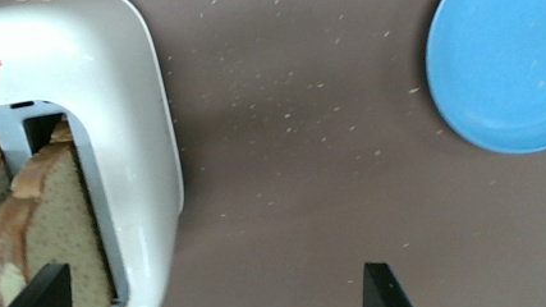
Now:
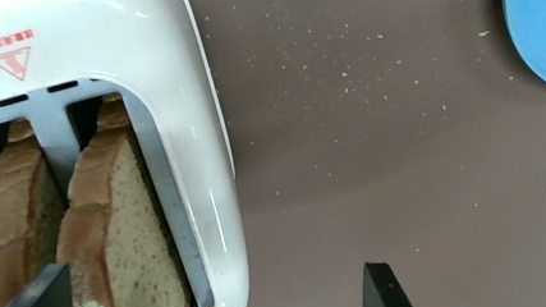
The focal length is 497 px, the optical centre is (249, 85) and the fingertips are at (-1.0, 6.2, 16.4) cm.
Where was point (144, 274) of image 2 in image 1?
[63, 255]
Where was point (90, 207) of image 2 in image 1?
[24, 197]
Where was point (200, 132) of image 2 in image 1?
[128, 151]
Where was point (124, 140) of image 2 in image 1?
[66, 150]
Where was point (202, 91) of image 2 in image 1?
[135, 119]
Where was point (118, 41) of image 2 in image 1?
[66, 74]
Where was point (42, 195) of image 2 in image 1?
out of view
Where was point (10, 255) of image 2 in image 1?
out of view
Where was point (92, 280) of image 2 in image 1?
[13, 249]
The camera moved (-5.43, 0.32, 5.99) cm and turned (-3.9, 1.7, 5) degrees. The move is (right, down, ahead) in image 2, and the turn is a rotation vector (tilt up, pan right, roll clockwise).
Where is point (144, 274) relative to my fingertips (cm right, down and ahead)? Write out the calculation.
In image 1: (63, 255)
Lens distortion: small
Corrected for the turn = (63, 255) rotated by (3.9, -1.7, -5) degrees = (64, 236)
Disparity in x = 64 - 144 = -80 px
Pixels from centre = 64 - 249 = -185 px
Depth = (focal length * move right - pixels from centre * move ahead) / disparity = (497 * (-5.43) - (-185) * 5.99) / (-80) = (-2698.71 - (-1108.15)) / (-80) = -1590.56 / (-80) = 19.9 cm
Right of the camera = (x - centre x) * depth / focal length = (144 - 249) * 19.9 / 497 = -4.2 cm
Down from the camera = (y - centre y) * depth / focal length = (274 - 85) * 19.9 / 497 = 7.6 cm
From the fingertips = (right, down, depth) - fingertips = (-4.2, 7.6, 19.9) - (-1.0, 6.2, 16.4) = (-3.2, 1.4, 3.5) cm
Would closing now pinch that exact spot? no
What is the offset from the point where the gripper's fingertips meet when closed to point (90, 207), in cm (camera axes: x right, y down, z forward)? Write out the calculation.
In image 1: (24, 197)
Lens distortion: small
Corrected for the turn = (24, 197) rotated by (3.9, -1.7, -5) degrees = (19, 183)
Disparity in x = 19 - 90 = -71 px
Pixels from centre = 19 - 249 = -230 px
Depth = (focal length * move right - pixels from centre * move ahead) / disparity = (497 * (-5.43) - (-230) * 5.99) / (-71) = (-2698.71 - (-1377.7)) / (-71) = -1321.01 / (-71) = 18.6 cm
Right of the camera = (x - centre x) * depth / focal length = (90 - 249) * 18.6 / 497 = -6.0 cm
Down from the camera = (y - centre y) * depth / focal length = (207 - 85) * 18.6 / 497 = 4.6 cm
From the fingertips = (right, down, depth) - fingertips = (-6.0, 4.6, 18.6) - (-1.0, 6.2, 16.4) = (-5.0, -1.6, 2.2) cm
Would closing now pinch that exact spot? no
